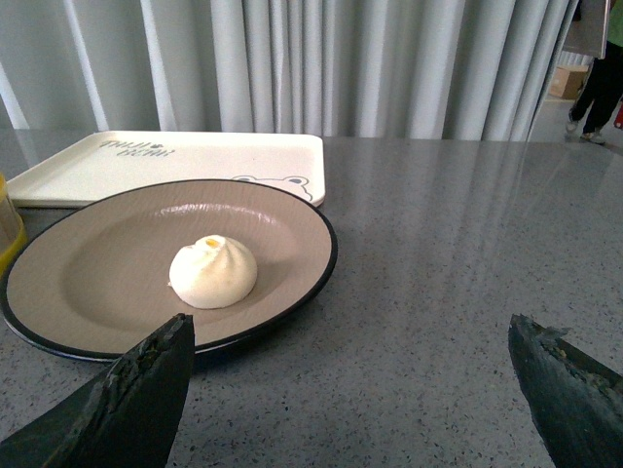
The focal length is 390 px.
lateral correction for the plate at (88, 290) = left
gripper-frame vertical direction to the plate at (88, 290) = down
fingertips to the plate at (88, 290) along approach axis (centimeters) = 13.8
